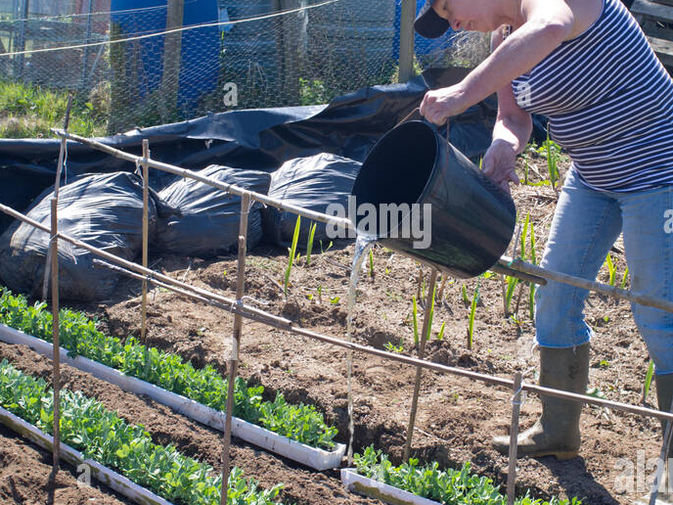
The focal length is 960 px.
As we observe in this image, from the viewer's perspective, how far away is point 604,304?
4.55 meters

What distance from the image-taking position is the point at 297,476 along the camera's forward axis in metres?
3.17

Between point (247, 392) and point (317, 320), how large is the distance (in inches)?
32.8

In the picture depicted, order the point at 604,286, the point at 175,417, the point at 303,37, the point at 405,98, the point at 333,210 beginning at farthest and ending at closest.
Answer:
the point at 303,37 → the point at 405,98 → the point at 333,210 → the point at 175,417 → the point at 604,286

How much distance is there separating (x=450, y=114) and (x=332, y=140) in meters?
3.99

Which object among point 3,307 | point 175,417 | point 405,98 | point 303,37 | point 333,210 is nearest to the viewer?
point 175,417

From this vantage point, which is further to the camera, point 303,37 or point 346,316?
point 303,37

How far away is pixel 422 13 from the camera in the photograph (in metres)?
2.59

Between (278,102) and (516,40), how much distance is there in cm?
560

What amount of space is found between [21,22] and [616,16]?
7160mm

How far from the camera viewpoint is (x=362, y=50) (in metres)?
7.84

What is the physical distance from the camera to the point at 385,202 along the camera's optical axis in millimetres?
2632

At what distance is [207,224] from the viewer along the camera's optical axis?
5.14 metres

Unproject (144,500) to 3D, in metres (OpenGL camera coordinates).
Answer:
(-0.60, -0.78, -3.01)

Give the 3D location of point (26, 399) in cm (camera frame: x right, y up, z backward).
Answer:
(-111, -53, -348)

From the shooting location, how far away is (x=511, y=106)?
9.14 feet

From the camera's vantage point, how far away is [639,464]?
322cm

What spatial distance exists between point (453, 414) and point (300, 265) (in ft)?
5.64

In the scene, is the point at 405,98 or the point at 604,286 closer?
the point at 604,286

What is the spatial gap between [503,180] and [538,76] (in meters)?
0.29

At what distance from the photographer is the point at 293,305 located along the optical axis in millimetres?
4447

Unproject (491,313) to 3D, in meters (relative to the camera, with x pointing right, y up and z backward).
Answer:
(0.73, -0.29, -4.44)

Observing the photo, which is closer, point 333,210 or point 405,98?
point 333,210
